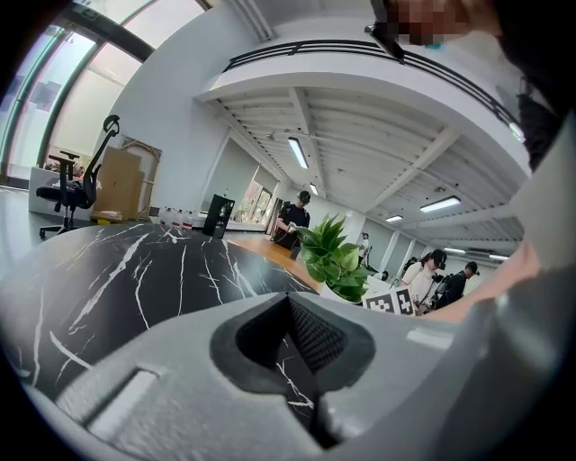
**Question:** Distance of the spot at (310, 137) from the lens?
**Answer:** 2.09 metres.

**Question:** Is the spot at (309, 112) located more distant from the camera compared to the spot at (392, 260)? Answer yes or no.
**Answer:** No.

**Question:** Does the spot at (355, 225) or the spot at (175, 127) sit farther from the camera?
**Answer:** The spot at (355, 225).

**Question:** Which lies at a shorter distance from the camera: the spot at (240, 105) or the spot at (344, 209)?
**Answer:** The spot at (240, 105).

